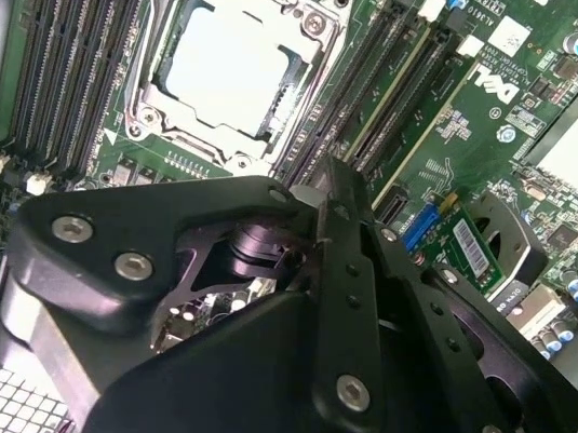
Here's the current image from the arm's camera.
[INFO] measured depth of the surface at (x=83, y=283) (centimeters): 6.8
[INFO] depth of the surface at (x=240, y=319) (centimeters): 7.9
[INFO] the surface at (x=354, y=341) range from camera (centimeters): 7.5
